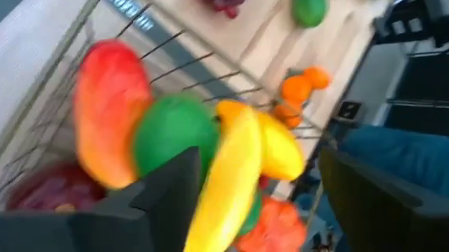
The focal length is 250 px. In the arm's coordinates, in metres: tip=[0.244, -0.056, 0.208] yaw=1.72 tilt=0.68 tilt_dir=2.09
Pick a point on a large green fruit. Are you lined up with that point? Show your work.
Large green fruit: pixel (179, 126)
Spot straight below the gripper: (183, 131)
Gap right in the picture ≈ -0.002 m
Gap up in the picture ≈ 0.003 m
Picture right, in the arm's axes = (cos(yaw), sin(yaw)) = (cos(1.72), sin(1.72)) = (-0.149, 0.989)
Picture up, in the arm's axes = (-sin(yaw), cos(yaw)) = (-0.989, -0.149)
Move = gap right × picture right + gap up × picture up = -0.002 × (-0.149, 0.989) + 0.003 × (-0.989, -0.149) = (-0.003, -0.002) m
New position = tip + move = (0.244, -0.056) + (-0.003, -0.002) = (0.241, -0.058) m
Distance to move = √((-0.003)² + (-0.002)²) = 0.004 m
Lined up (within 0.02 m)? 0.004 < 0.02, so yes
